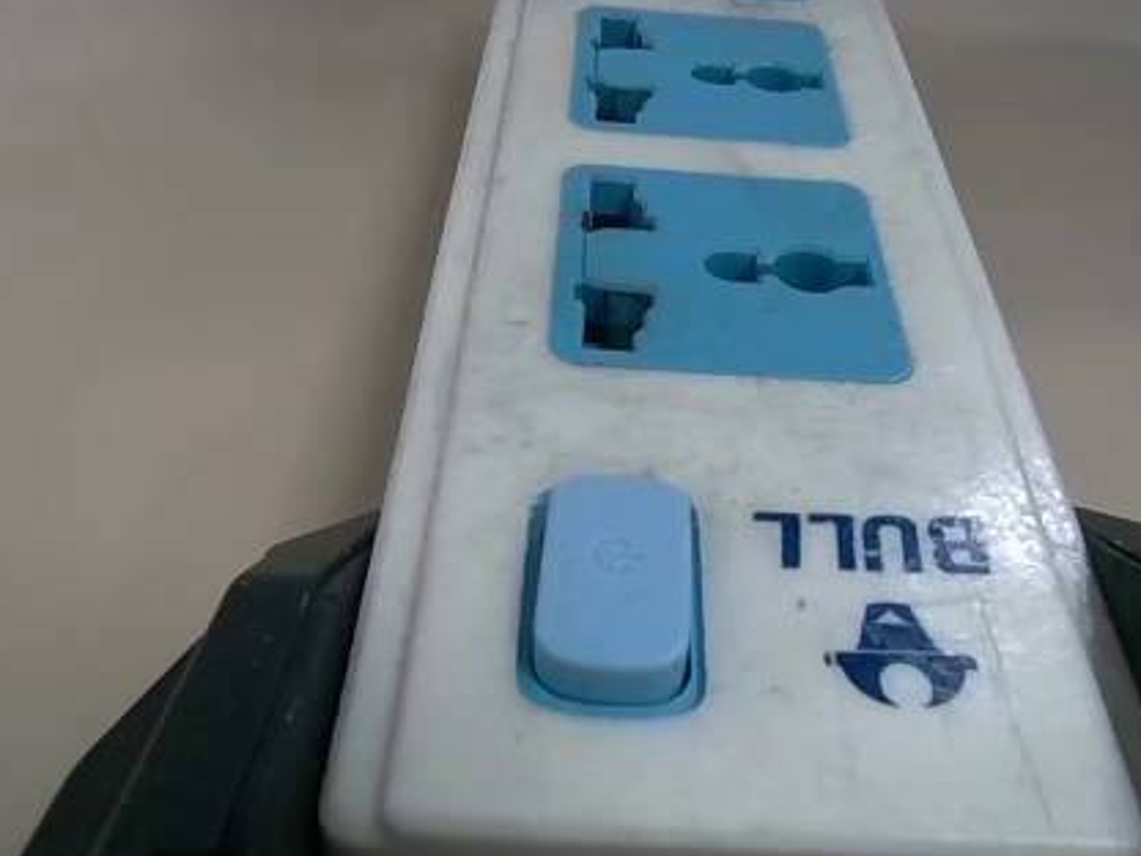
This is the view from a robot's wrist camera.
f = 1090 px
**Question:** How far back from the lens is the blue switch?
A) 75 millimeters B) 131 millimeters
**Answer:** A

**Question:** What is the direct line distance between the power strip at (741, 714) and the blue switch at (613, 596)? (Unit: millimetres)
**Answer:** 12 millimeters

**Question:** To grasp the blue switch, what opening width is needed? (Unit: millimetres)
**Answer:** 12 millimeters

